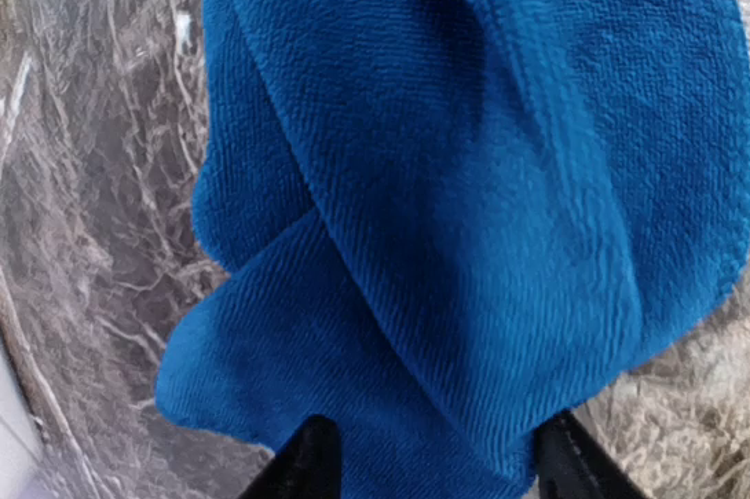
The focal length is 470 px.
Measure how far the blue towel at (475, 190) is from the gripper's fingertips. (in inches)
~2.1 inches
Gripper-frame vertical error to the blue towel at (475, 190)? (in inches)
up by 1.9 inches
